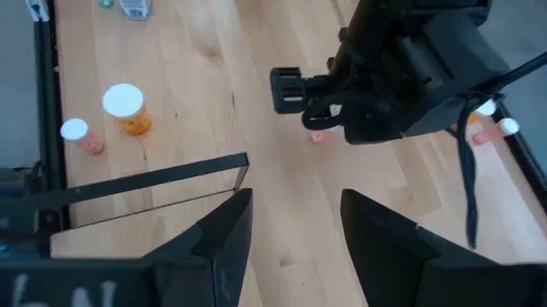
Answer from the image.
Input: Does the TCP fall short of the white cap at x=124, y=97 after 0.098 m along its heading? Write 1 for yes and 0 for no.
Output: 1
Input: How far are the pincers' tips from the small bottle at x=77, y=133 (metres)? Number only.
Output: 0.32
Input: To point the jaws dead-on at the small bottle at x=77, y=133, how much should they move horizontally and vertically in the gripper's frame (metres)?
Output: left by 0.24, down by 0.03
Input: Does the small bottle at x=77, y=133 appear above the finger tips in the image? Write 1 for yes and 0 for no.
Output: 1
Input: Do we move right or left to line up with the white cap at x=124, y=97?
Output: left
